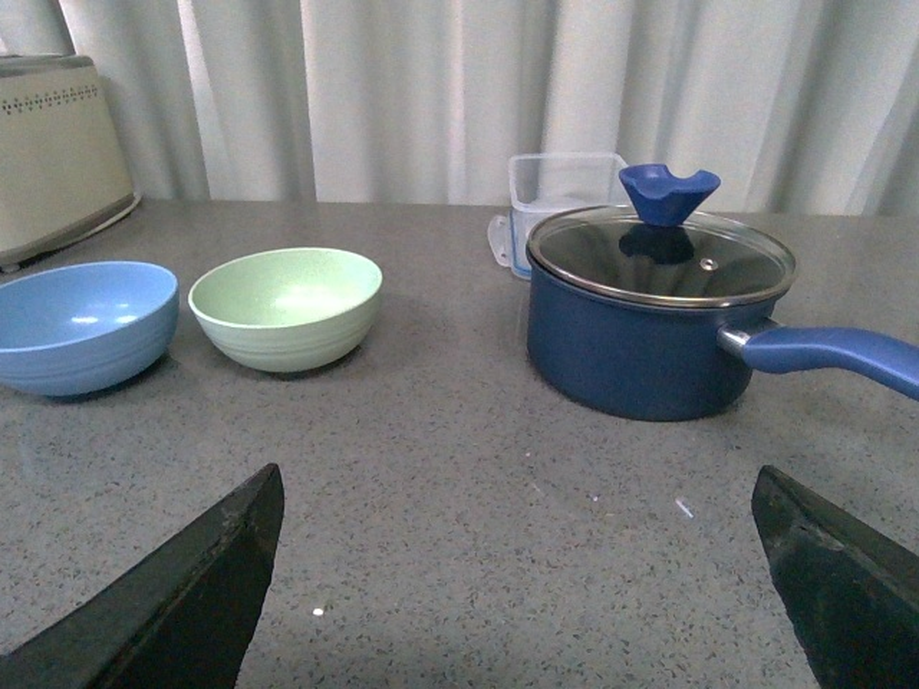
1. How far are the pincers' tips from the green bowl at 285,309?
39.8 cm
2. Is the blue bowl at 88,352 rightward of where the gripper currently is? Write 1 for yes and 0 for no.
0
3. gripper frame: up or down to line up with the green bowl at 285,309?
down
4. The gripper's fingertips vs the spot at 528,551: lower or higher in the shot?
higher
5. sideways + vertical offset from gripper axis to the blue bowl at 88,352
23.3 cm left, 10.2 cm down
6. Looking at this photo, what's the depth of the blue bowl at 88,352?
34.1 cm
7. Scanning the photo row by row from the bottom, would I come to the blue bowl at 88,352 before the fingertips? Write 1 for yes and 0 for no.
0
